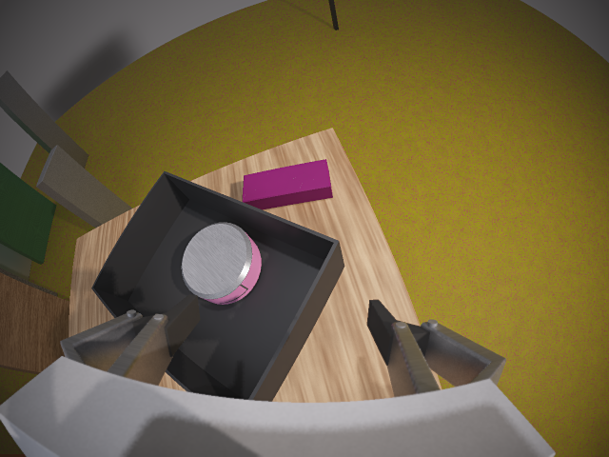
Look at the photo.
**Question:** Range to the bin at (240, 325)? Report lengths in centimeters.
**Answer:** 26.6 cm

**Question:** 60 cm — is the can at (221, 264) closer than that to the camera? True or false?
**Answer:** true

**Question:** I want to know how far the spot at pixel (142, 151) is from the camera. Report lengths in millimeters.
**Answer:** 1901 mm

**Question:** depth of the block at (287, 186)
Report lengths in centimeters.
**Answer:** 30.3 cm

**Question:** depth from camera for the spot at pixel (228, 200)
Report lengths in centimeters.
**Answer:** 26.1 cm

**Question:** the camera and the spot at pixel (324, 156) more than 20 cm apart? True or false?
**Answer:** true

